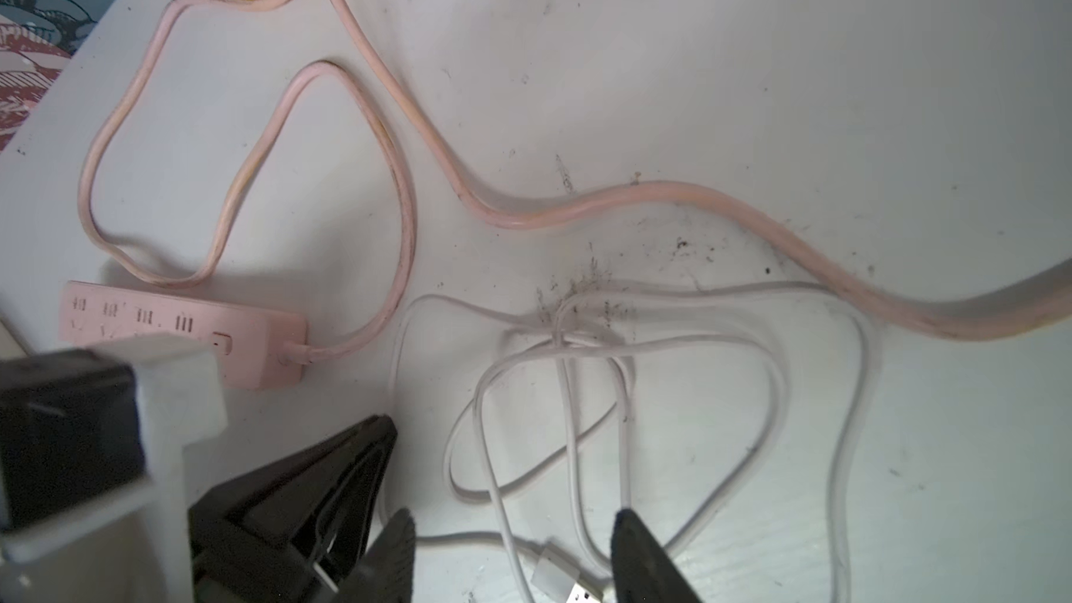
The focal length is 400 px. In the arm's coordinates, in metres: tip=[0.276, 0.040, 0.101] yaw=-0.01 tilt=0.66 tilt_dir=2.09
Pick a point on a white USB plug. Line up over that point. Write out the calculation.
White USB plug: at (557, 578)
Spot straight below the gripper: (587, 443)
Error right in the picture ≈ -0.014 m
Error up in the picture ≈ -0.059 m
Picture right, in the arm's axes = (cos(yaw), sin(yaw)) = (cos(-0.01), sin(-0.01)) = (1.000, -0.010)
Picture up, in the arm's axes = (-sin(yaw), cos(yaw)) = (0.010, 1.000)
Move = error right × picture right + error up × picture up = -0.014 × (1.000, -0.010) + (-0.059) × (0.010, 1.000) = (-0.015, -0.059) m
Goal = tip + move = (0.276, 0.040) + (-0.015, -0.059) = (0.261, -0.019) m
Distance to move = √((-0.015)² + (-0.059)²) = 0.061 m
Lined up already (within 0.02 m)? 0.061 ≥ 0.02, so no
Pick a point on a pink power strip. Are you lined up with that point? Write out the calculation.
Pink power strip: at (104, 314)
Spot straight below the gripper: (587, 443)
Error right in the picture ≈ -0.337 m
Error up in the picture ≈ 0.059 m
Picture right, in the arm's axes = (cos(yaw), sin(yaw)) = (cos(-0.01), sin(-0.01)) = (1.000, -0.010)
Picture up, in the arm's axes = (-sin(yaw), cos(yaw)) = (0.010, 1.000)
Move = error right × picture right + error up × picture up = -0.337 × (1.000, -0.010) + 0.059 × (0.010, 1.000) = (-0.336, 0.062) m
Goal = tip + move = (0.276, 0.040) + (-0.336, 0.062) = (-0.060, 0.102) m
Distance to move = √((-0.336)² + 0.062²) = 0.342 m
Lined up (within 0.02 m)? 0.342 ≥ 0.02, so no
